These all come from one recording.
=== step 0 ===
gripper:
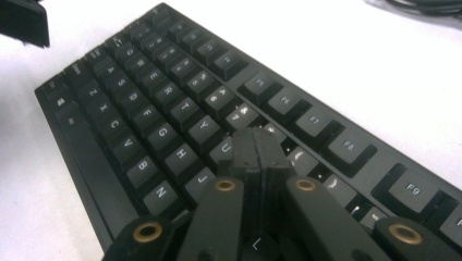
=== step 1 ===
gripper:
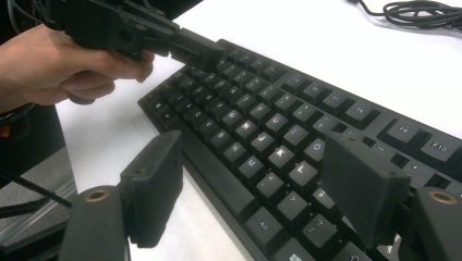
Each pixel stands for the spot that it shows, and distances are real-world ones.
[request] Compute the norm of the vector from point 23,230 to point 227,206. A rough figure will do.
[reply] My estimate is 1378 millimeters.
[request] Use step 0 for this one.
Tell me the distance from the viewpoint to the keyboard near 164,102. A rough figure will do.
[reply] The depth is 142 millimeters.
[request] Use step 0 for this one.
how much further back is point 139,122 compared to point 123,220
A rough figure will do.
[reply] 26 millimeters more distance.
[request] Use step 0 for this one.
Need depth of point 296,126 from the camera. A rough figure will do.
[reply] I'd estimate 116 millimeters.
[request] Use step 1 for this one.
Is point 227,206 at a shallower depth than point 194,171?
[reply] Yes.
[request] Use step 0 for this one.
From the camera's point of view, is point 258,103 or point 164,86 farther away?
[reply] It would be point 164,86.
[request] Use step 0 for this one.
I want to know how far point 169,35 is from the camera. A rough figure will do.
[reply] Somewhere near 177 millimeters.
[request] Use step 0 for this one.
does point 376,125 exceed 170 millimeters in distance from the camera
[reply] No.
